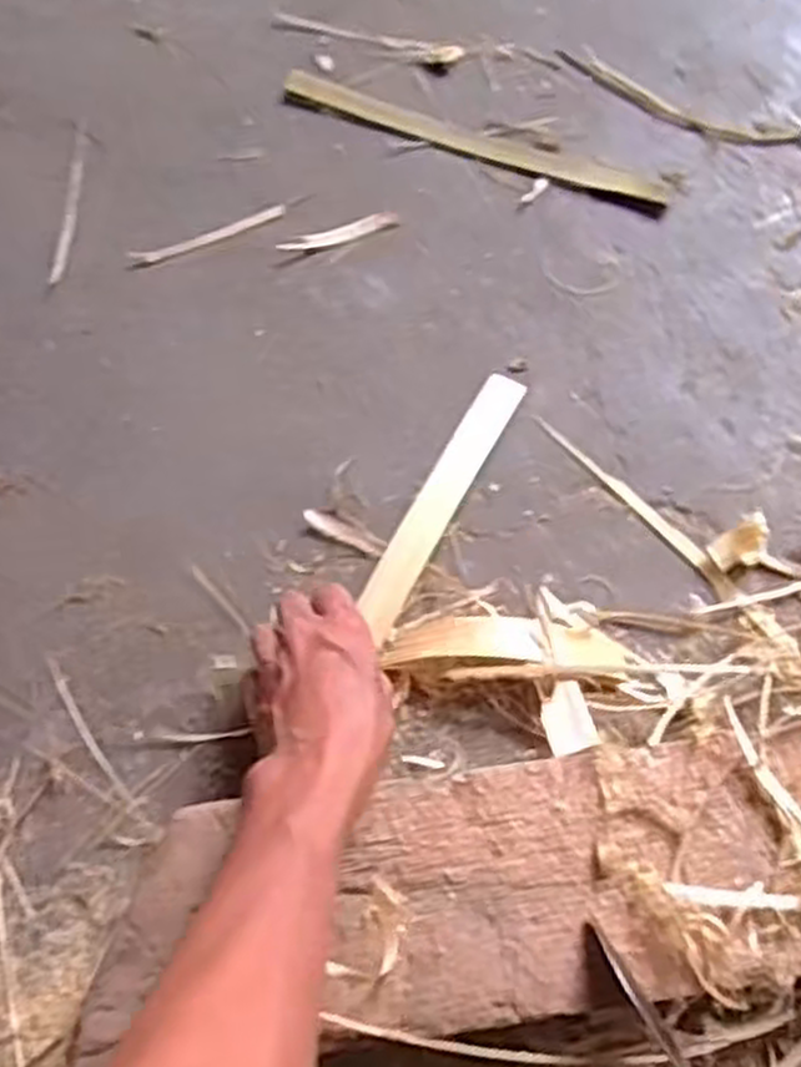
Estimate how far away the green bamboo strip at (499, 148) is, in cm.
75.6
